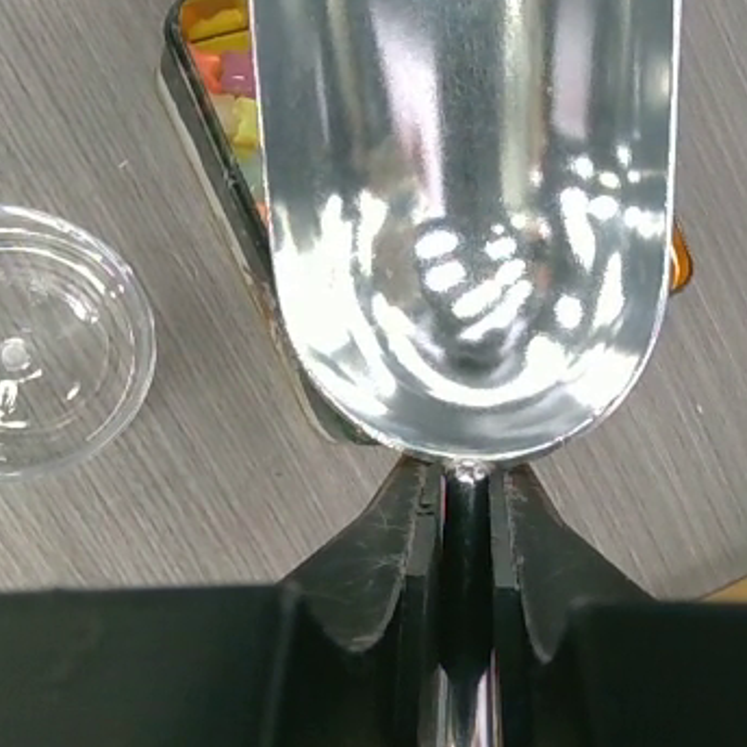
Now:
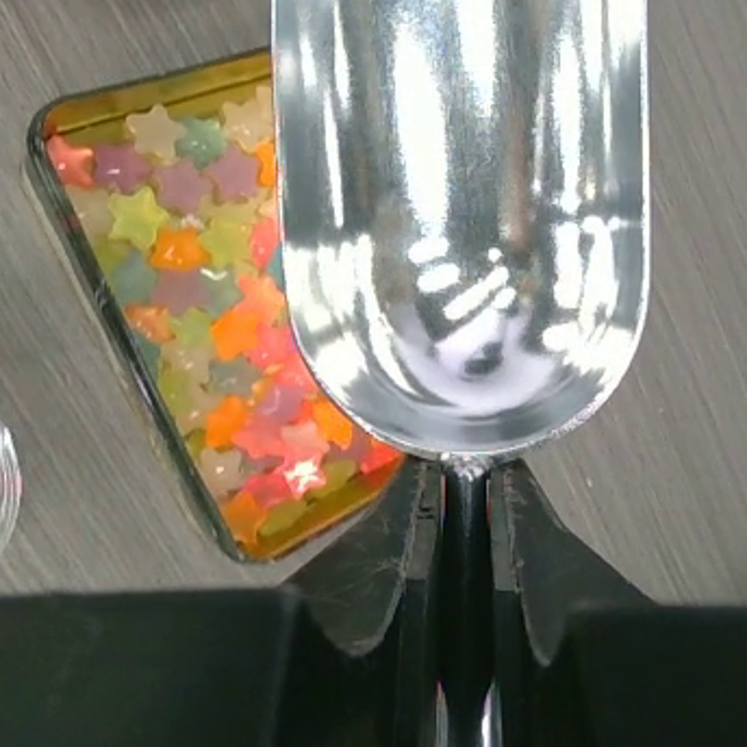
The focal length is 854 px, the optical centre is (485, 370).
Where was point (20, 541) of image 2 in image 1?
[152, 423]
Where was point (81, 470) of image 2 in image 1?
[207, 360]
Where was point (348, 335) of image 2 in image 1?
moved
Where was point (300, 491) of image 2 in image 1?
hidden
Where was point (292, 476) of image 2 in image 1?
hidden
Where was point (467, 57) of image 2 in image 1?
moved
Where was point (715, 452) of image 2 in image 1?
out of view
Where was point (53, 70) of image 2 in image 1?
out of view
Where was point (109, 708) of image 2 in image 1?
on the gripper
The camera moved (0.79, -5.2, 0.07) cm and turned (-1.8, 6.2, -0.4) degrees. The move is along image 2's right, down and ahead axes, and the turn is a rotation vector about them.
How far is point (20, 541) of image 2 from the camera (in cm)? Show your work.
In image 1: (152, 423)
Lens distortion: small
Corrected for the turn = (152, 423) rotated by (1.8, -6.2, 0.4) degrees = (41, 395)
Shift in y = 395 - 541 = -146 px
Pixels from centre = 395 - 370 = 25 px
Depth = (focal length * move down - pixels from centre * move ahead) / shift = (854 * (-5.2) - 25 * 0.07) / (-146) = (-4440.8 - 1.75) / (-146) = -4442.55 / (-146) = 30.4 cm
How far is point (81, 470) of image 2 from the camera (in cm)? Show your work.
In image 1: (207, 360)
Lens distortion: small
Corrected for the turn = (207, 360) rotated by (1.8, -6.2, 0.4) degrees = (100, 330)
Shift in y = 330 - 470 = -140 px
Pixels from centre = 330 - 370 = -40 px
Depth = (focal length * move down - pixels from centre * move ahead) / shift = (854 * (-5.2) - (-40) * 0.07) / (-140) = (-4440.8 - (-2.8)) / (-140) = -4438 / (-140) = 31.7 cm
